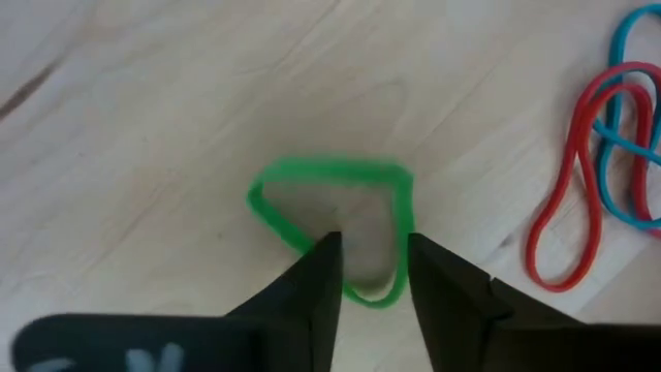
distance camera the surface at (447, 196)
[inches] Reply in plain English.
Roughly 4.3 in from the viewpoint.
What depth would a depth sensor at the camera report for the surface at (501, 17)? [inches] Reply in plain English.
It's 3.9 in away.
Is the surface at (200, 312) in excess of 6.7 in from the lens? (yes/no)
No.
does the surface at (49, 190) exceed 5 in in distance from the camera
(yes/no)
No.
